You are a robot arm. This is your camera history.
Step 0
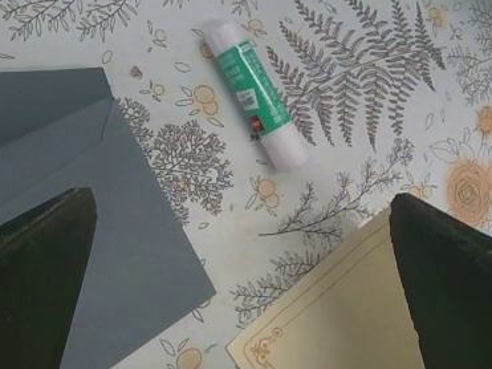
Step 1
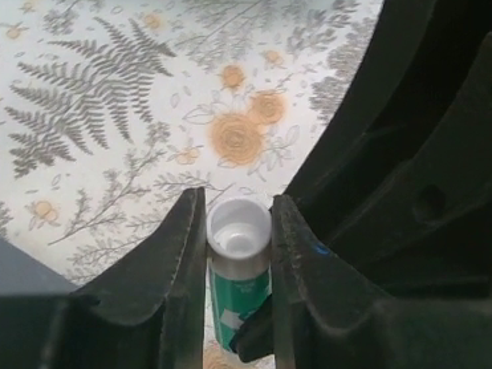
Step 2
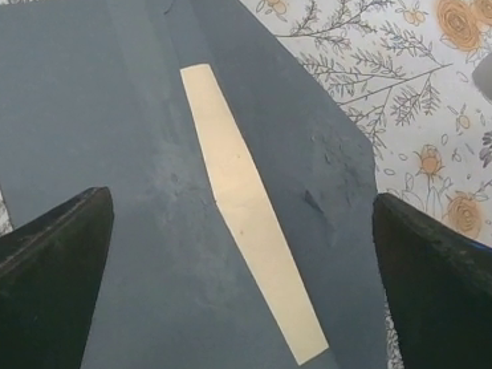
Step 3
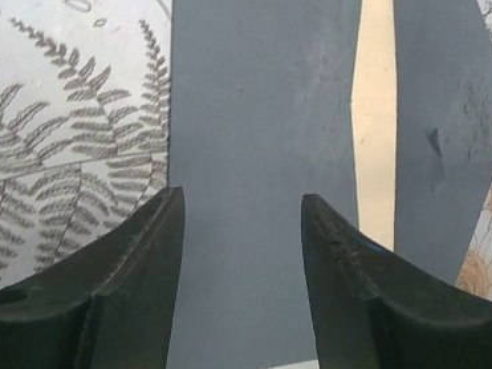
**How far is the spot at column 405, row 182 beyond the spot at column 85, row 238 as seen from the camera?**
2.6 inches

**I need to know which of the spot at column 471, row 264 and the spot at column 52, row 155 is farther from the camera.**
the spot at column 471, row 264

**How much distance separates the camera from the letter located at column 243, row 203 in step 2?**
9.6 inches

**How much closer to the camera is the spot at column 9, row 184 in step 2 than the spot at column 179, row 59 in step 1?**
8.7 inches

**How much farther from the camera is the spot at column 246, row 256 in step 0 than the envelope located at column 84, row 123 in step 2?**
2.2 inches

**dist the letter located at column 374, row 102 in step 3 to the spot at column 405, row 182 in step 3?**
1.6 inches

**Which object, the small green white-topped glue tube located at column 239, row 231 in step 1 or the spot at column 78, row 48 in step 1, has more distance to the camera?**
the spot at column 78, row 48 in step 1

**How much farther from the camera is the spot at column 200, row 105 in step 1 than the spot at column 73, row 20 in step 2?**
7.4 inches

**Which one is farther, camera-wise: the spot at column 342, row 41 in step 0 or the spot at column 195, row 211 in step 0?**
the spot at column 342, row 41 in step 0

